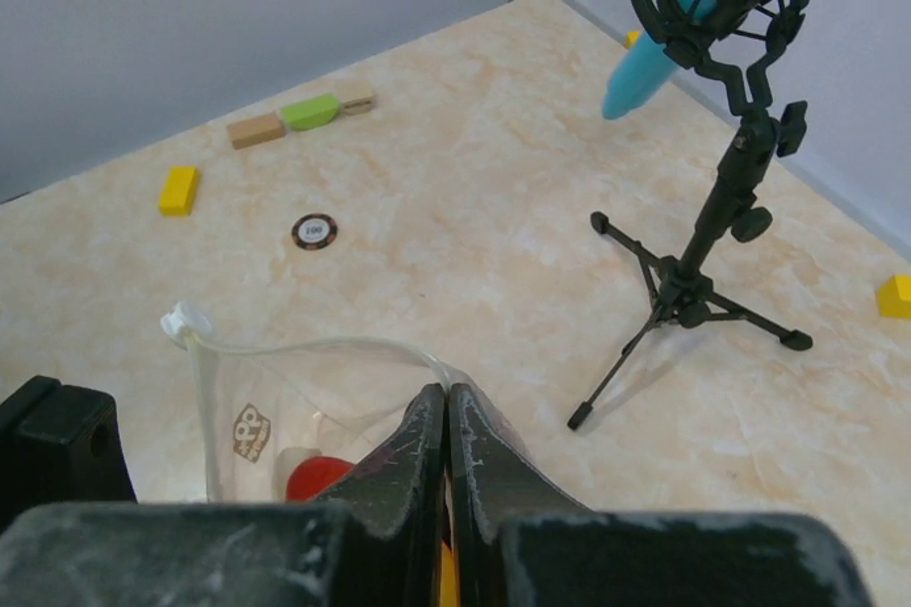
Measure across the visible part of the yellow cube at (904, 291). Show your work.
Real span ≈ 3.4 cm
Endpoints: (904, 275), (904, 318)
Apparent span = 318 - 275 = 43 px
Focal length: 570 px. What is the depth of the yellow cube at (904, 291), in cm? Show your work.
Depth = focal length * real span / apparent span = 570 * 3.4 / 43 = 45.1 cm
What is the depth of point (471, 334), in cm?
44.7
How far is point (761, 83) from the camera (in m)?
0.283
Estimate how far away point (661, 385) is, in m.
0.424
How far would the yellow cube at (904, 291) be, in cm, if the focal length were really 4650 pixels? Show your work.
Depth = focal length * real span / apparent span = 4650 * 3.4 / 43 = 367.7 cm
